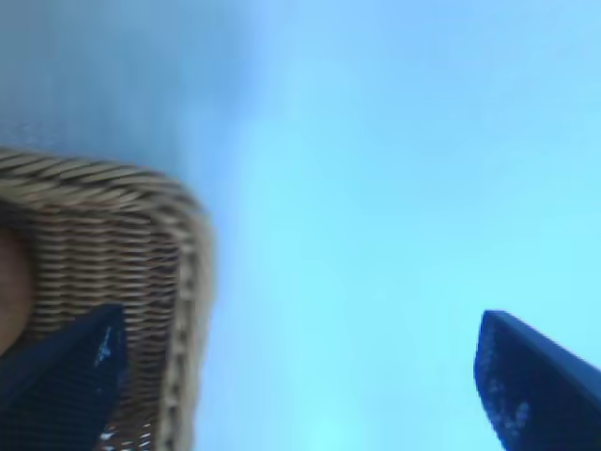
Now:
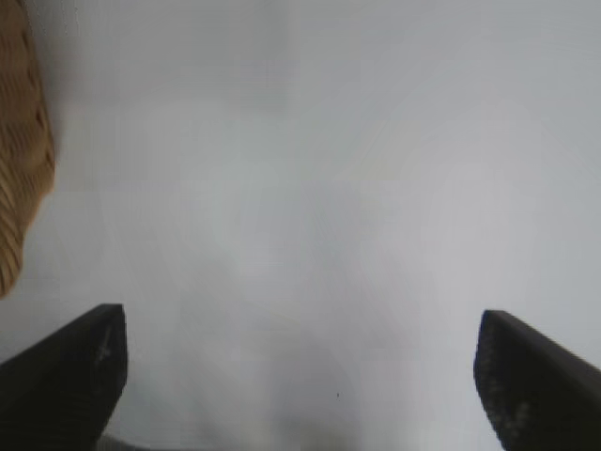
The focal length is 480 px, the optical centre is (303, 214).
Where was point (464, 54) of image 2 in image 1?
hidden
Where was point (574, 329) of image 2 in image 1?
out of view
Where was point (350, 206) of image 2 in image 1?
out of view
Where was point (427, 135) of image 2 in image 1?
hidden
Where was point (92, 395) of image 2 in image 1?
on the gripper
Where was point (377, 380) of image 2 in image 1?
out of view
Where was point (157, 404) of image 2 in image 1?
out of view
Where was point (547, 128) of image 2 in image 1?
out of view
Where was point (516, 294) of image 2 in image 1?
out of view
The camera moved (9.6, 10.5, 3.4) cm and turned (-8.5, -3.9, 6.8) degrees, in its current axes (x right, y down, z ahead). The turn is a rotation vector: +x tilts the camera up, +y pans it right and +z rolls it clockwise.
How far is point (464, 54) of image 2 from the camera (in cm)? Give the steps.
Same point in image 1: hidden, so can't triangulate
Depth by eye ≈ 25.8 cm
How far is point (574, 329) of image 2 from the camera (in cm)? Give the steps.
Same point in image 1: out of view, so can't triangulate
Depth by eye ≈ 30.8 cm
